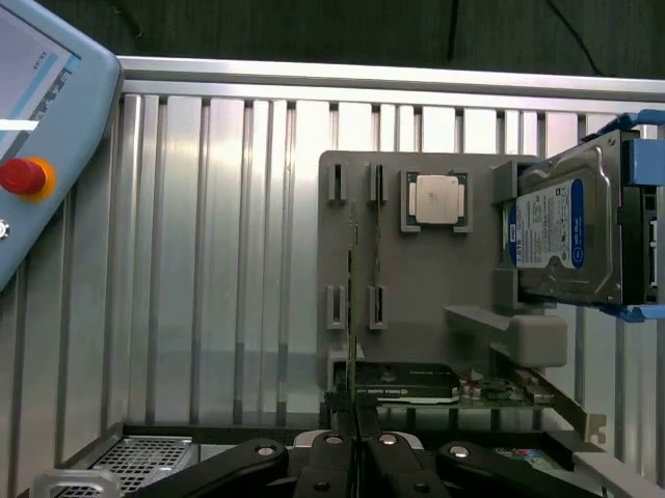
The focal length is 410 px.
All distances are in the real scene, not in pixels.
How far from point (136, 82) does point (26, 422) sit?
12.71 inches

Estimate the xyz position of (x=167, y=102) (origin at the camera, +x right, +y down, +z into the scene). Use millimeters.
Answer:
(-153, -142, 381)

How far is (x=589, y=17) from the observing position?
1.31 m

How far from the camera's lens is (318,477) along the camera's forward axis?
87mm

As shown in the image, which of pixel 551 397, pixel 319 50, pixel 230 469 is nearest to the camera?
pixel 230 469

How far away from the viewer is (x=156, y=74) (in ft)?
1.24

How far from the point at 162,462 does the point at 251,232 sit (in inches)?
7.89

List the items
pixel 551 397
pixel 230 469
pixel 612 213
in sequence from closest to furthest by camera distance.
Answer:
pixel 230 469
pixel 612 213
pixel 551 397

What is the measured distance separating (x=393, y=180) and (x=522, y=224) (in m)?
0.12

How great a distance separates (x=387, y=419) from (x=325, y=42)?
1.19 m

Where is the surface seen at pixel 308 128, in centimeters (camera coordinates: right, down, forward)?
(-2.2, -11.7, 38.1)

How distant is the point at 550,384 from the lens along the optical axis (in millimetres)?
298

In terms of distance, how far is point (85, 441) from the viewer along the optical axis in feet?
1.18

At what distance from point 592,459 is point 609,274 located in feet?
0.56

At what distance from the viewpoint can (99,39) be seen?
1227 millimetres

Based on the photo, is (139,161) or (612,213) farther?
(139,161)

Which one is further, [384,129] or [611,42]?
[611,42]

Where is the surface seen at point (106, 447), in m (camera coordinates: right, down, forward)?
(-0.182, 0.157, 0.326)

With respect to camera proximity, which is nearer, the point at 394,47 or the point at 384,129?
the point at 384,129

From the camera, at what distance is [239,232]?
0.38 meters

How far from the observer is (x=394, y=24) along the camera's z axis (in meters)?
1.27

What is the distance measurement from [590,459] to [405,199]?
254 mm

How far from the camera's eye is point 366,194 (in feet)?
1.23
